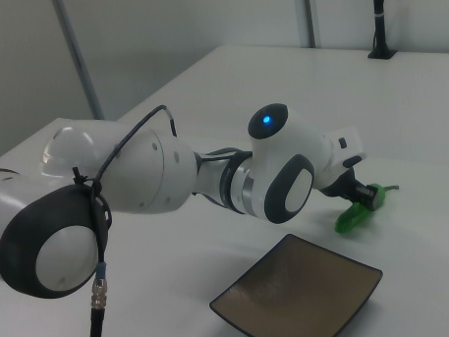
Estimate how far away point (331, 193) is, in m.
1.049
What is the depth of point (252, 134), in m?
0.901
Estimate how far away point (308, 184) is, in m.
0.925
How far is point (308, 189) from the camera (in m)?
0.927
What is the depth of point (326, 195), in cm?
106.3
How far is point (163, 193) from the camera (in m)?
0.709
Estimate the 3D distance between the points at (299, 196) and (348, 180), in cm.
15.6
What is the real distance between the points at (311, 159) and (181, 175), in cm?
27.8
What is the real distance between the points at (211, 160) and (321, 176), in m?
0.183
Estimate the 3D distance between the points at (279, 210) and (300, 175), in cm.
6.2
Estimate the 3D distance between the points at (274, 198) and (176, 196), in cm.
19.8
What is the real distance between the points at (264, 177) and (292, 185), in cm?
4.3
